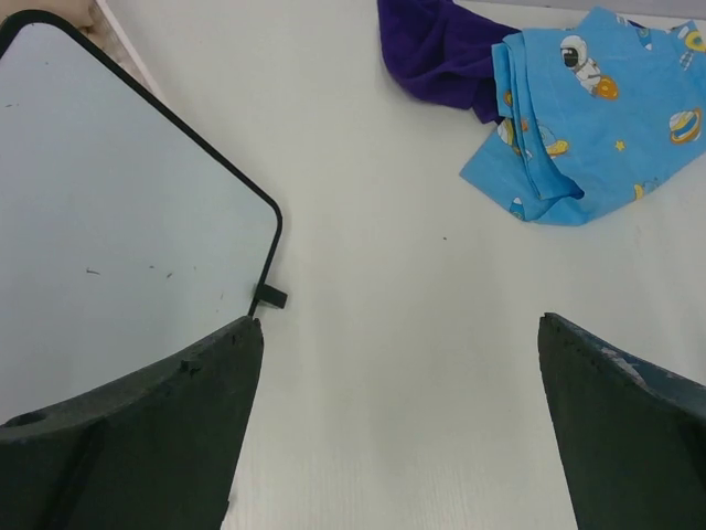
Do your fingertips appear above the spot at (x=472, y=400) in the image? Yes.
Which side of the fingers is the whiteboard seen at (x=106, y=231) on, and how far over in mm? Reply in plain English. For the fingers to line up with the whiteboard seen at (x=106, y=231), the hand should shift 159 mm to the left.
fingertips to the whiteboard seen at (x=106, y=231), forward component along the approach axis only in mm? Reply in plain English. The axial distance from the jaws to the whiteboard seen at (x=106, y=231) is 99 mm.
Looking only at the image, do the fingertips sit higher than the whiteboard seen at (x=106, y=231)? No.
